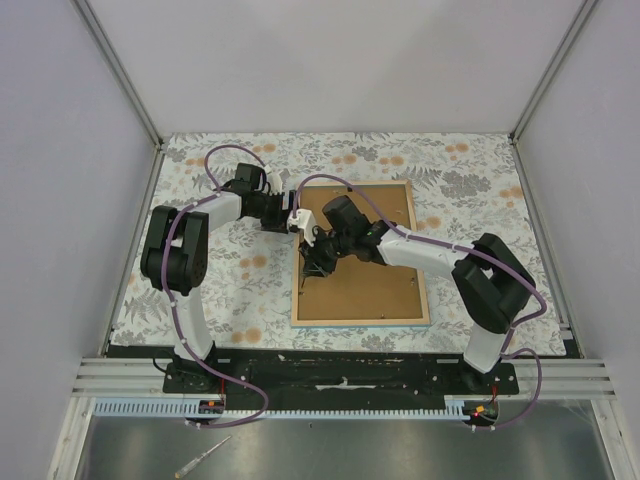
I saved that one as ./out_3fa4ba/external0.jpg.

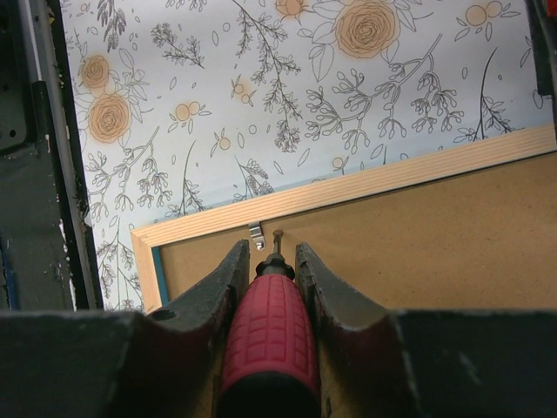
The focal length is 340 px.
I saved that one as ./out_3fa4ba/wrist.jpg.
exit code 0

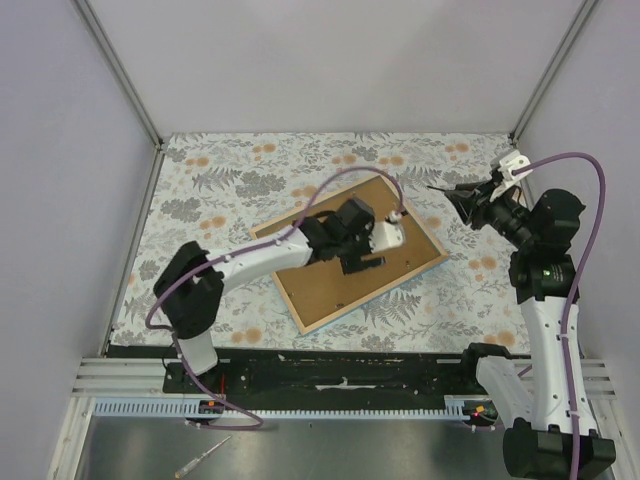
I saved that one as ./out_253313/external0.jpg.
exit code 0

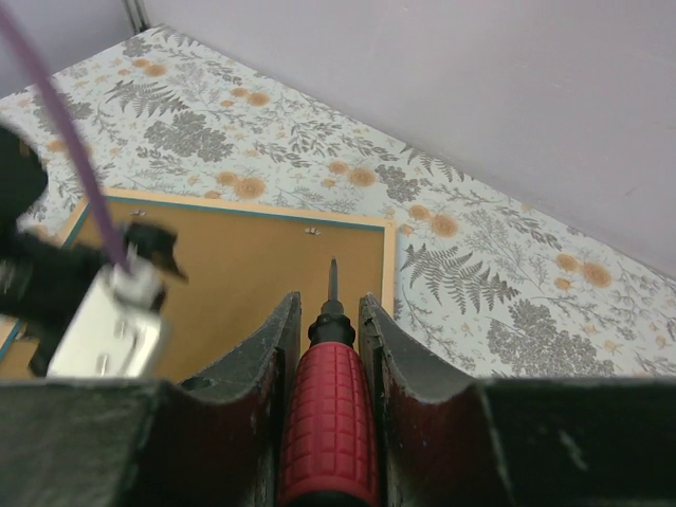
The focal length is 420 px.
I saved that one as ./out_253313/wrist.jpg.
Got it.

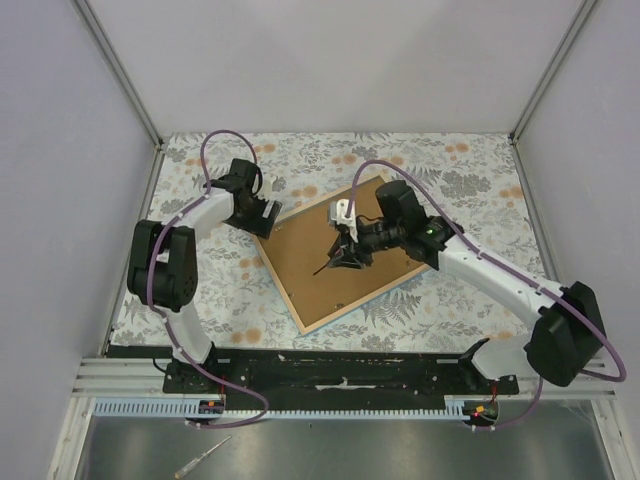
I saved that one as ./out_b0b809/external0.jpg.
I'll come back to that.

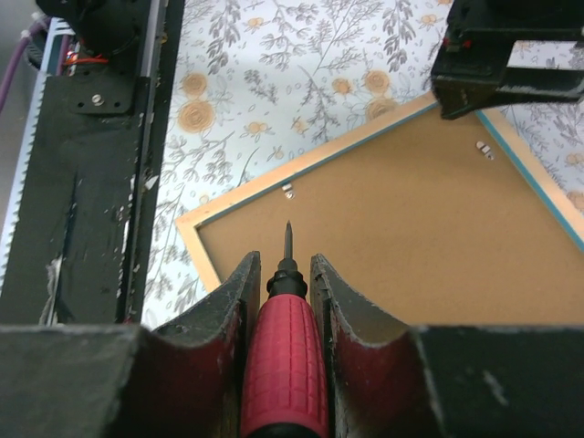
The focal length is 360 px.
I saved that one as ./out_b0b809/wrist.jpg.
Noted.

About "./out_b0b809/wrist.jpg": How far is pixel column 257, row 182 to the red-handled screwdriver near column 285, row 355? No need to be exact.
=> 26 cm
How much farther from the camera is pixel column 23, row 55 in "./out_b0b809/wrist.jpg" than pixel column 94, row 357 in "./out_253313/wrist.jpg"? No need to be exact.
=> 19 cm
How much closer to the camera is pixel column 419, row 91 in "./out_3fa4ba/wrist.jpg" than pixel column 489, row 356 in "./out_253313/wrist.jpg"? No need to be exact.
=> 28 cm
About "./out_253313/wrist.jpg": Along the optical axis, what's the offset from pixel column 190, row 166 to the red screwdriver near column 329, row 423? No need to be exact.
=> -55 cm
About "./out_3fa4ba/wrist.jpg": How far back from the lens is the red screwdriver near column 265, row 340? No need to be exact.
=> 8 cm
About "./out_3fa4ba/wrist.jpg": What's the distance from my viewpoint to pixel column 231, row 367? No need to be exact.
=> 8 cm
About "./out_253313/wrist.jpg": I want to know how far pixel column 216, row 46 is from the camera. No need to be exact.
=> 83 cm
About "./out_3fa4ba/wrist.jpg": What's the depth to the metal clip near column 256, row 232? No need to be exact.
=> 22 cm
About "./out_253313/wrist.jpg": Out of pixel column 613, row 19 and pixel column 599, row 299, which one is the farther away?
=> pixel column 599, row 299
